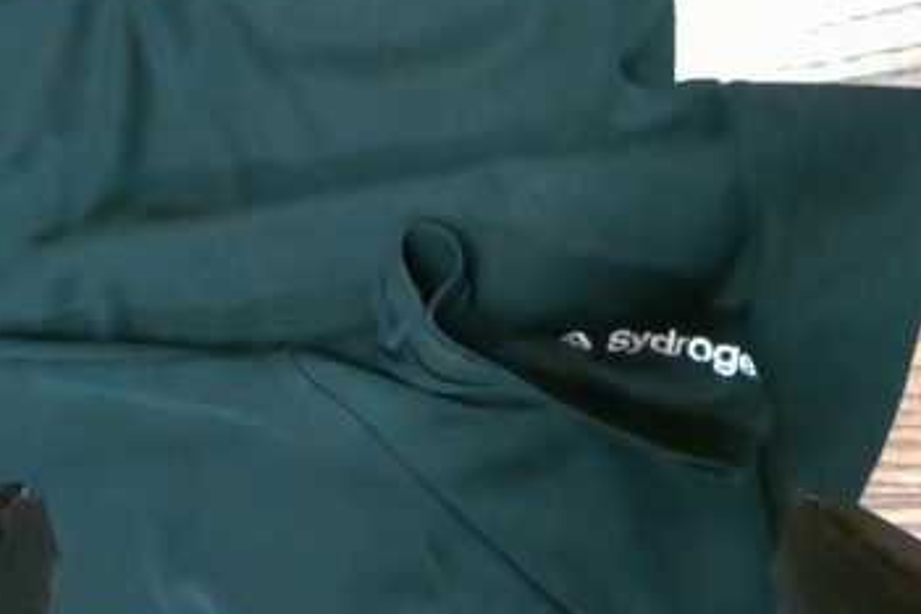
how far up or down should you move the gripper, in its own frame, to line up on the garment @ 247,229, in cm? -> down: 6.8
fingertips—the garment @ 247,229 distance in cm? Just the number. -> 24.5
